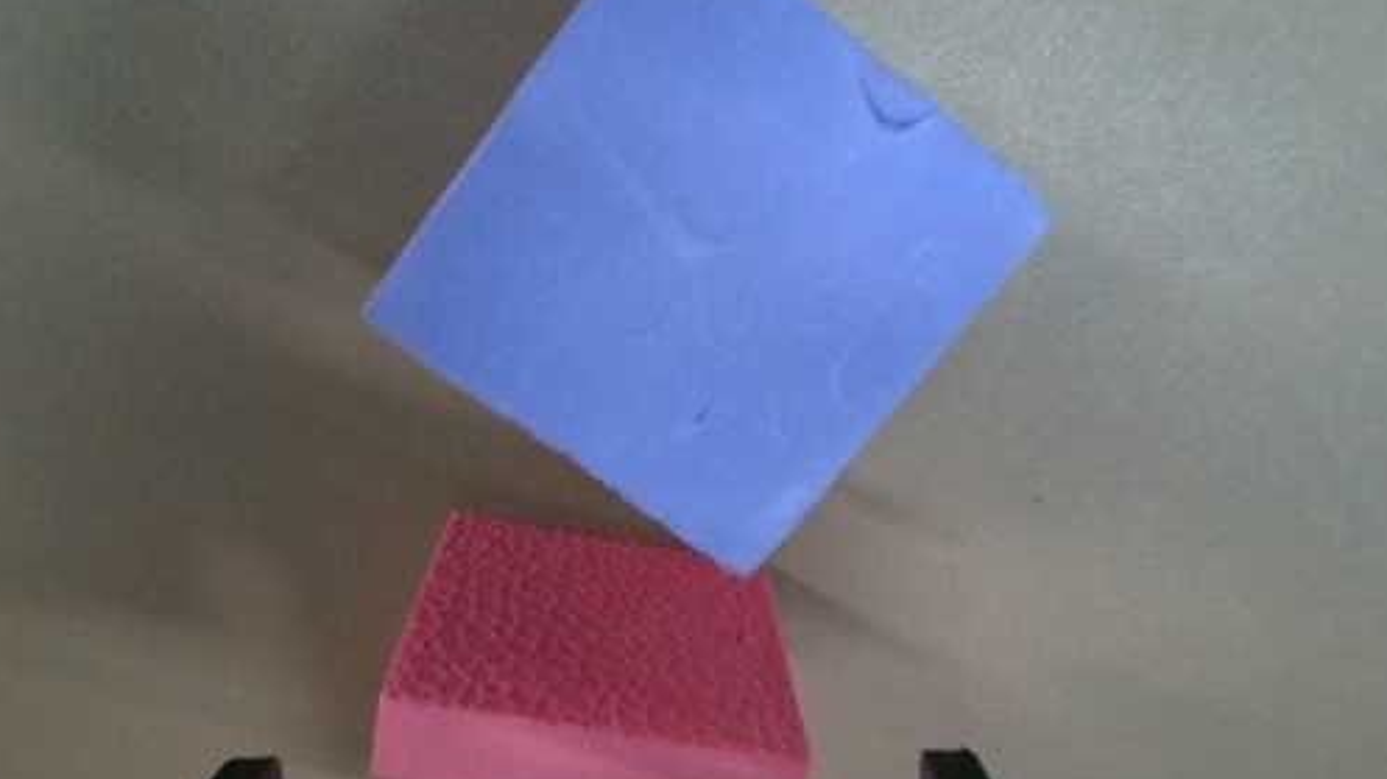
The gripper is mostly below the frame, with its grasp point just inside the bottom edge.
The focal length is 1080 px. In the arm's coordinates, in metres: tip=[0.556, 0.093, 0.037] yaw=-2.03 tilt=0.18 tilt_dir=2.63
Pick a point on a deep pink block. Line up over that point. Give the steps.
Deep pink block: pixel (593, 758)
Spot straight below the gripper: (605, 766)
Error right in the image: about 0.000 m
Error up in the image: about 0.014 m
Image right, in the arm's axes = (cos(yaw), sin(yaw)) = (cos(-2.03), sin(-2.03)) = (-0.443, -0.896)
Image up, in the arm's axes = (-sin(yaw), cos(yaw)) = (0.896, -0.443)
Move = error right * image right + error up * image up = 0.000 * (-0.443, -0.896) + 0.014 * (0.896, -0.443) = (0.013, -0.006) m
Target = tip + move = (0.556, 0.093) + (0.013, -0.006) = (0.569, 0.087) m
Length of the move = sqrt(0.013^2 + (-0.006)^2) = 0.014 m
Lined up to begin with (within 0.02 m)? 0.014 < 0.02, so yes
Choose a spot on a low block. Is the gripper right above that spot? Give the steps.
Low block: pixel (715, 235)
Spot straight below the gripper: (605, 766)
Error right in the image: about 0.016 m
Error up in the image: about 0.084 m
Image right, in the arm's axes = (cos(yaw), sin(yaw)) = (cos(-2.03), sin(-2.03)) = (-0.443, -0.896)
Image up, in the arm's axes = (-sin(yaw), cos(yaw)) = (0.896, -0.443)
Move = error right * image right + error up * image up = 0.016 * (-0.443, -0.896) + 0.084 * (0.896, -0.443) = (0.068, -0.052) m
Target = tip + move = (0.556, 0.093) + (0.068, -0.052) = (0.624, 0.041) m
Length of the move = sqrt(0.068^2 + (-0.052)^2) = 0.086 m
Lined up (within 0.02 m)? 0.086 >= 0.02, so no
